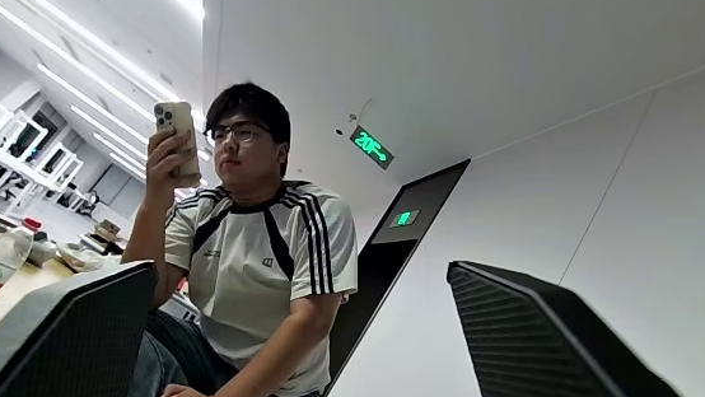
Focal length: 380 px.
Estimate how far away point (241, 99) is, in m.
0.911
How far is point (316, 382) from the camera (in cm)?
97.9
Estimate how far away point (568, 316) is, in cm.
6.5
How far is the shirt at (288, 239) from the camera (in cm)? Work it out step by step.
Real span ≈ 45.5 cm
Endpoints: (189, 297), (347, 206)
Apparent span = √((347 − 189)² + (297 − 206)²) = 182 px
Depth = focal length × real span ÷ apparent span = 380 × 45.5 ÷ 182 = 95.0 cm
